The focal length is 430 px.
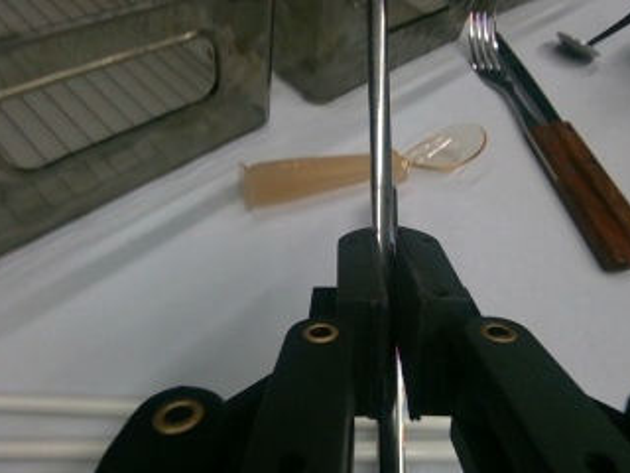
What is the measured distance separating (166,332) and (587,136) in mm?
274

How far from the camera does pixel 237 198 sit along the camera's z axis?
20.2 cm

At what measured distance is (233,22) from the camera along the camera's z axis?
0.169 metres

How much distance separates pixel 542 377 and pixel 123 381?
14.0 cm

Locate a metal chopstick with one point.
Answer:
[378, 119]

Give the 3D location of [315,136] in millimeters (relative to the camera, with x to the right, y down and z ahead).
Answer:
(1, -54, 234)

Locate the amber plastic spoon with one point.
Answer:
[363,172]

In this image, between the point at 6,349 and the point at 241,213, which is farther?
the point at 241,213

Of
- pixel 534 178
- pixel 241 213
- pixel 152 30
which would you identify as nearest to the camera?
pixel 152 30

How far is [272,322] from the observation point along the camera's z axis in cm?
17.0

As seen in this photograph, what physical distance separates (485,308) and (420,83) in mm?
160

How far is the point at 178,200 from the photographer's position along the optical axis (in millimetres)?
198

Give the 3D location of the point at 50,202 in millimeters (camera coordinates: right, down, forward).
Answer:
(-100, -13, 168)

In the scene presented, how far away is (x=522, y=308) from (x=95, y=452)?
0.173 metres

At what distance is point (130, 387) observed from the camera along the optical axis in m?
0.151

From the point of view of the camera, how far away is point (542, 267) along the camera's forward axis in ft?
0.658

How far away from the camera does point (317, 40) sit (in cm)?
21.4

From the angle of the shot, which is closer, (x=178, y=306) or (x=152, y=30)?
(x=152, y=30)

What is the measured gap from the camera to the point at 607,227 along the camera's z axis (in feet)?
0.665
